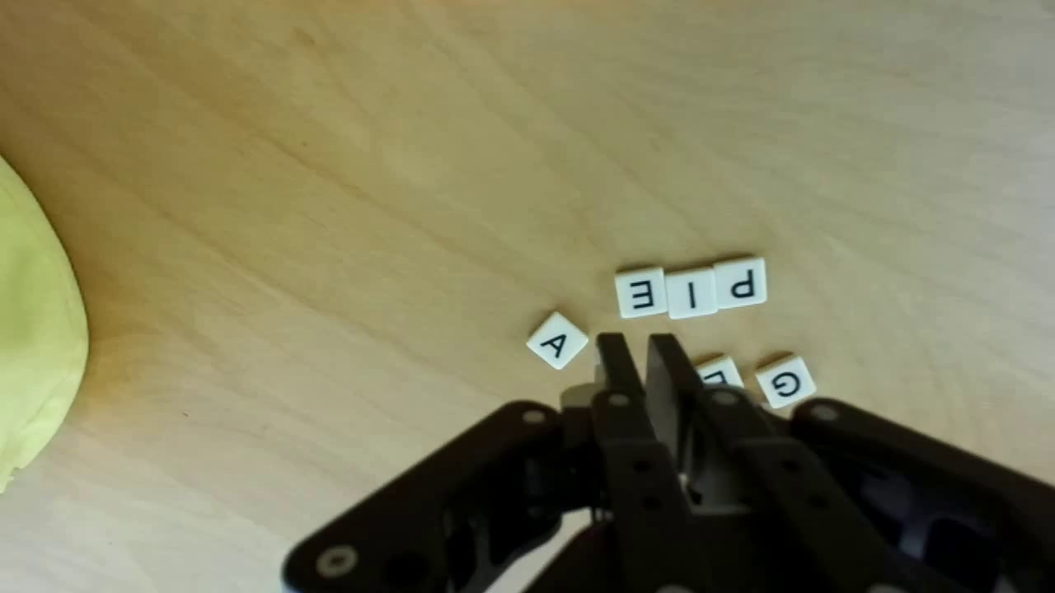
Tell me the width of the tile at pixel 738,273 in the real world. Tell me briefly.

I'd put it at 1.9 centimetres.

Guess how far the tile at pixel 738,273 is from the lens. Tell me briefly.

Somewhere near 23.1 centimetres.

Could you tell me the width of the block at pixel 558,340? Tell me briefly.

It's about 1.9 centimetres across.

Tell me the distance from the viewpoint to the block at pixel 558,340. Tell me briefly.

Somewhere near 24.7 centimetres.

